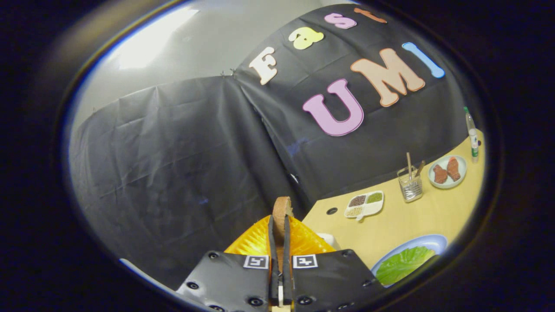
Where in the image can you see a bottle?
[472,138]

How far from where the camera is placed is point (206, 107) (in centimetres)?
76.2

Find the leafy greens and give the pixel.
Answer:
[403, 264]

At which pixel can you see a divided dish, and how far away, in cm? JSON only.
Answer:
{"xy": [364, 203], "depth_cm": 47.6}

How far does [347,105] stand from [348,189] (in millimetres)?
550

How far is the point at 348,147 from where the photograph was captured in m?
0.718

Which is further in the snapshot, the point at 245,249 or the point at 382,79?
the point at 382,79

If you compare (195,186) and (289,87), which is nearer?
(195,186)

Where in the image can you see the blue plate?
(433, 242)

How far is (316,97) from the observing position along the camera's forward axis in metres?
0.724

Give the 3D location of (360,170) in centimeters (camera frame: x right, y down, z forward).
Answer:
(44.9, 5.5, 71.4)

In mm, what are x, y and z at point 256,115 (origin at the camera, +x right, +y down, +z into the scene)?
(-171, -377, 955)

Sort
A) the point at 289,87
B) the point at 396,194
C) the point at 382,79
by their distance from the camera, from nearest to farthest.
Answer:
the point at 396,194 → the point at 382,79 → the point at 289,87

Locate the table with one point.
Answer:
(403, 221)

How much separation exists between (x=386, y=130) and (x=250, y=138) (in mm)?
794

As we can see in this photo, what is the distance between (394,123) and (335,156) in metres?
0.410

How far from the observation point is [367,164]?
67.7cm

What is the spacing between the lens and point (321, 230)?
0.492 m

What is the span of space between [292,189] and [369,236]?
25.29 inches

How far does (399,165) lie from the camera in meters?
0.560

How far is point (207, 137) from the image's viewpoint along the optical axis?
71.0cm

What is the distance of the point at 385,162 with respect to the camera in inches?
23.93
